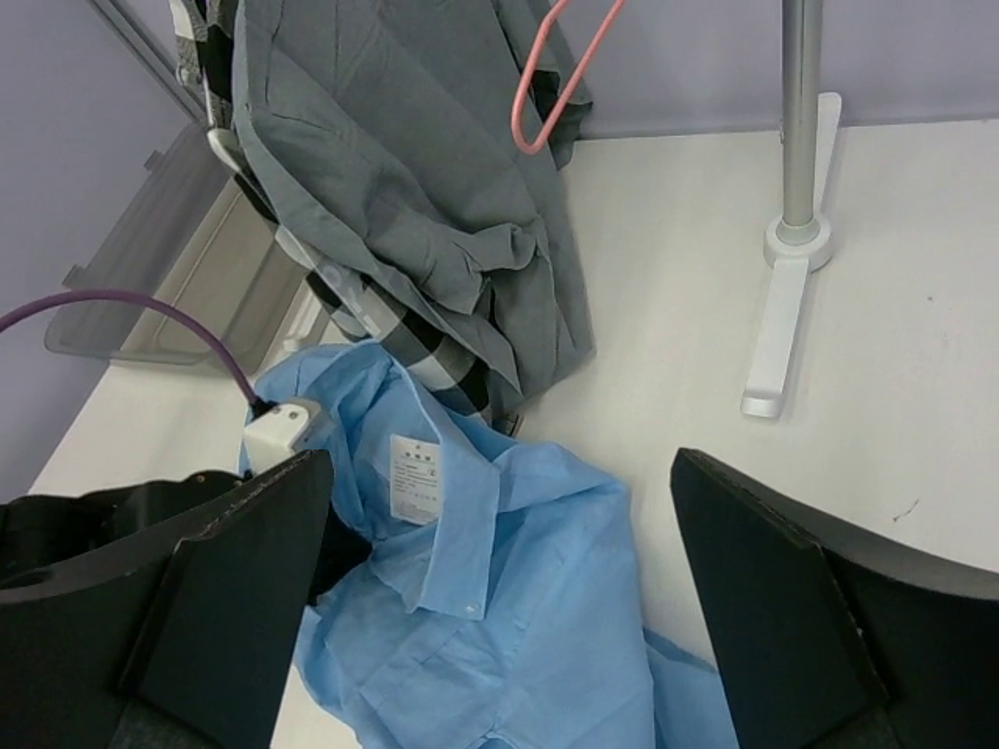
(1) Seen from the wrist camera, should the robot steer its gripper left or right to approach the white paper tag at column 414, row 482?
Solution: Left.
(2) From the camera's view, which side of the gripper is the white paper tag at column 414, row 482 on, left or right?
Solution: Left.
